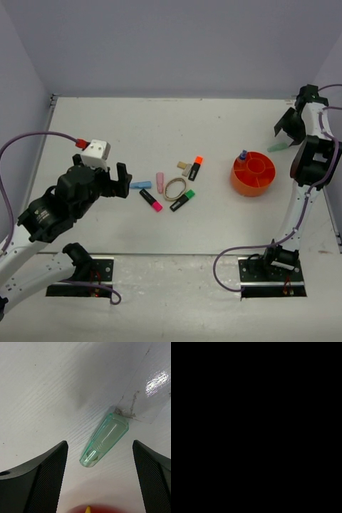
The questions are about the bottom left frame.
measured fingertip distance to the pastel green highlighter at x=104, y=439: 0.023 meters.
